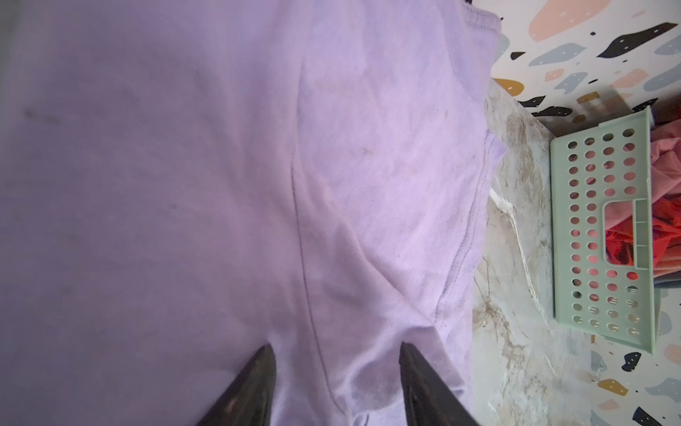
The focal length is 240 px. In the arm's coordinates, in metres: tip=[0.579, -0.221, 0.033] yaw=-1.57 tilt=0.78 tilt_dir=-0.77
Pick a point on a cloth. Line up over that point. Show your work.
Cloth: at (249, 157)
Spot straight below the gripper: (312, 346)
Gap right in the picture ≈ -0.030 m
Gap up in the picture ≈ 0.075 m
Picture right, in the arm's axes = (cos(yaw), sin(yaw)) = (cos(-1.57), sin(-1.57)) = (0.001, -1.000)
Picture up, in the arm's axes = (-sin(yaw), cos(yaw)) = (1.000, 0.001)
Move = gap right · picture right + gap up · picture up = -0.030 · (0.001, -1.000) + 0.075 · (1.000, 0.001) = (0.075, 0.030) m
New position = tip + move = (0.579, -0.221) + (0.075, 0.030) = (0.654, -0.191) m
Length of the move = √(0.075² + 0.030²) = 0.081 m
Lined up before moving (within 0.02 m)? 0.081 ≥ 0.02, so no
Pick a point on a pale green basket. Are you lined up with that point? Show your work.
Pale green basket: at (606, 304)
Spot straight below the gripper: (312, 346)
Gap right in the picture ≈ 0.371 m
Gap up in the picture ≈ -0.025 m (as if seen from straight overhead; perspective puts the point's pixel above the landing spot)
Picture right, in the arm's axes = (cos(yaw), sin(yaw)) = (cos(-1.57), sin(-1.57)) = (0.001, -1.000)
Picture up, in the arm's axes = (-sin(yaw), cos(yaw)) = (1.000, 0.001)
Move = gap right · picture right + gap up · picture up = 0.371 · (0.001, -1.000) + (-0.025) · (1.000, 0.001) = (-0.025, -0.371) m
New position = tip + move = (0.579, -0.221) + (-0.025, -0.371) = (0.554, -0.592) m
Length of the move = √((-0.025)² + (-0.371)²) = 0.372 m
Lined up (within 0.02 m)? 0.372 ≥ 0.02, so no
